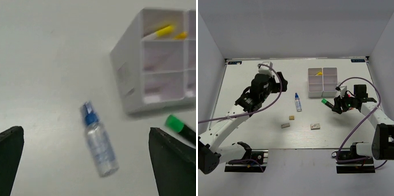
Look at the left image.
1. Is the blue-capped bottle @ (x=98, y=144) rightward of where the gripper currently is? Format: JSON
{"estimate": true}
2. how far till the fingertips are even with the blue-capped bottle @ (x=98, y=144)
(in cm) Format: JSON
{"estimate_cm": 11.5}
